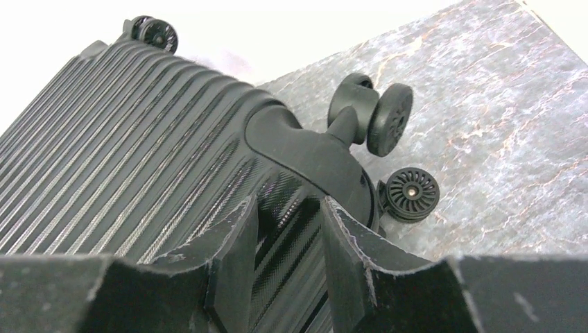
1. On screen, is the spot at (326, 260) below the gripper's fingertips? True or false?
true
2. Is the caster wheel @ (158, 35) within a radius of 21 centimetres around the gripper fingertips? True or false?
false
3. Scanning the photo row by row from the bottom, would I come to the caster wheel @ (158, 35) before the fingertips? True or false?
false
